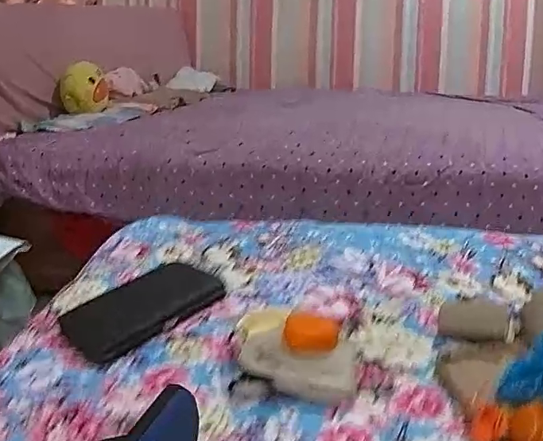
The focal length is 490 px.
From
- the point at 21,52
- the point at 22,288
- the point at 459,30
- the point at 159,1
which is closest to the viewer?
the point at 22,288

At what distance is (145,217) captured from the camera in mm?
1273

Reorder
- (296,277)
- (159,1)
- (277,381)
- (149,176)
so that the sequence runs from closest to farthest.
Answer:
(277,381)
(296,277)
(149,176)
(159,1)

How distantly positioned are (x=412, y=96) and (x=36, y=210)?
1818 mm

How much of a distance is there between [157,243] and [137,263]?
5.5 centimetres

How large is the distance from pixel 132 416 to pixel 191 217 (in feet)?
3.10

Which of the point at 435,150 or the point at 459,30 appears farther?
the point at 459,30

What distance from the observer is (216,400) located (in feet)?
1.06

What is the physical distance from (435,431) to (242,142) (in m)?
1.06

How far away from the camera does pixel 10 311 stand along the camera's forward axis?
0.76 metres

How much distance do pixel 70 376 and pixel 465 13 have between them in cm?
297.7

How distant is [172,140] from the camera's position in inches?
53.53

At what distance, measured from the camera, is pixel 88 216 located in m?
1.31

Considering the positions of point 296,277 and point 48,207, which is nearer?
point 296,277

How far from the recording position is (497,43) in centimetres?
264.7

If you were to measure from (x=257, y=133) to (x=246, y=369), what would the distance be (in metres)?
1.13

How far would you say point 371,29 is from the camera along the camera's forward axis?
283.5 centimetres

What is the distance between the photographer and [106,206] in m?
1.29

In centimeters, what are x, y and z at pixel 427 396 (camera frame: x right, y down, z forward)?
(10.2, 12.0, 30.7)

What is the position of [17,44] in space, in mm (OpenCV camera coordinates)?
(-1051, -689, 1692)

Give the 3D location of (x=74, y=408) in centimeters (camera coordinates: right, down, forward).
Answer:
(-14.7, 12.7, 31.4)

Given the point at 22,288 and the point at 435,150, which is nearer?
the point at 22,288

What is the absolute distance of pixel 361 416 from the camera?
0.977ft
